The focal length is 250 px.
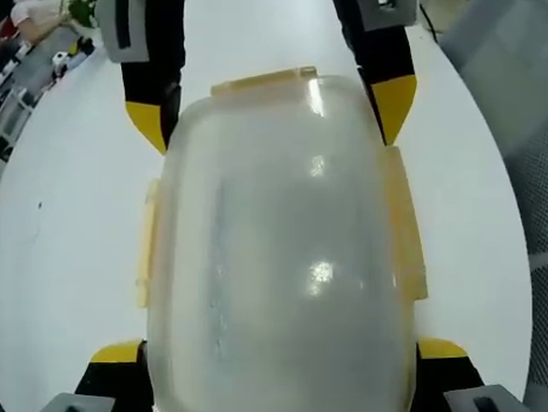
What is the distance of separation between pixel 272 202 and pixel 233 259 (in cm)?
2.9

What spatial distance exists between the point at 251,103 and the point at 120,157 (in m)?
0.200

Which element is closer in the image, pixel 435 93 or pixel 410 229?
pixel 410 229

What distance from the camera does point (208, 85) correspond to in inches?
10.06

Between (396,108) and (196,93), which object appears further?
(196,93)

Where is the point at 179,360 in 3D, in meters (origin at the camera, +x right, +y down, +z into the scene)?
(-0.041, 0.065, 0.086)

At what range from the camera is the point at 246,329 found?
3.48 inches

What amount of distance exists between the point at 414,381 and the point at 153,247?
0.124m

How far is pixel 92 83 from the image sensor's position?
392mm

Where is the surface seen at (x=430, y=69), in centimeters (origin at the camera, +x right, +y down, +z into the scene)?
(16.8, -15.3, 20.3)

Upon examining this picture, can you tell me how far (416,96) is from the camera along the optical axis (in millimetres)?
192

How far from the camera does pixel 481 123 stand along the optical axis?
0.167 m

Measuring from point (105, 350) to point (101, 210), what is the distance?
19.8 cm

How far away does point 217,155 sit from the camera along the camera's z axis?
12.4 cm

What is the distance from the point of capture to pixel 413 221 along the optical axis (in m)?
0.088

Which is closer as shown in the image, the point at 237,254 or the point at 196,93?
the point at 237,254

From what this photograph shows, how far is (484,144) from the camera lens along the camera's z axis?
0.159 m
